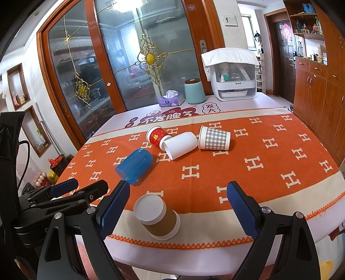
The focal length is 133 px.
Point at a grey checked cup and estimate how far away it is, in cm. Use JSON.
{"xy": [213, 138], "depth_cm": 35.7}
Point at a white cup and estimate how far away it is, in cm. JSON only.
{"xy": [180, 145], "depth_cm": 37.7}
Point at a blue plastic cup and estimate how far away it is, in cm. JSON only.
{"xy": [135, 167], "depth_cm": 34.4}
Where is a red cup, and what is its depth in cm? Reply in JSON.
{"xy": [156, 136], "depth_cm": 42.6}
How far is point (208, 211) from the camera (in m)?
0.251
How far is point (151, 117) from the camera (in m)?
0.718
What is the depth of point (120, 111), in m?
0.972
